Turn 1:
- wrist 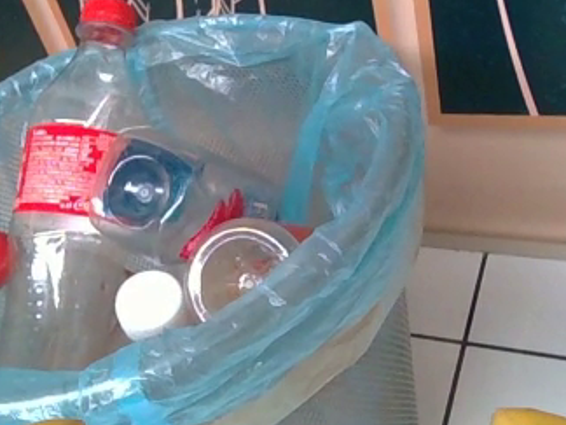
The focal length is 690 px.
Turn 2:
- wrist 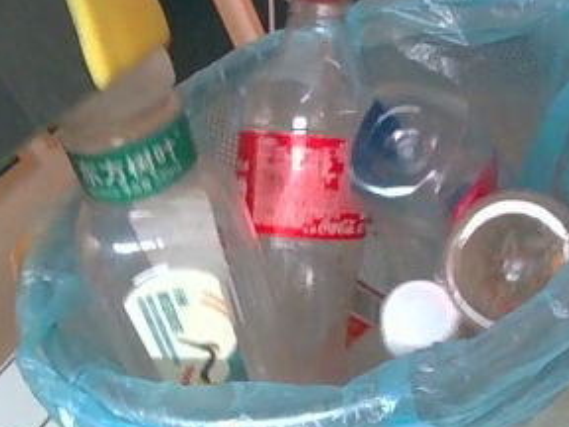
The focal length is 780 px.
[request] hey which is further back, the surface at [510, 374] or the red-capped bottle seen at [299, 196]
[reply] the red-capped bottle seen at [299, 196]
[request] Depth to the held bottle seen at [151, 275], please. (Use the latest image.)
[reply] 28.6 cm
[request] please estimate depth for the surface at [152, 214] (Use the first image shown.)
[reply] 30.7 cm
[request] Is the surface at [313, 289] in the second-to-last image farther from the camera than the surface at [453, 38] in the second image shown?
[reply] no
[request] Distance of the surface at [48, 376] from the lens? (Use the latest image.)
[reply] 26.1 cm
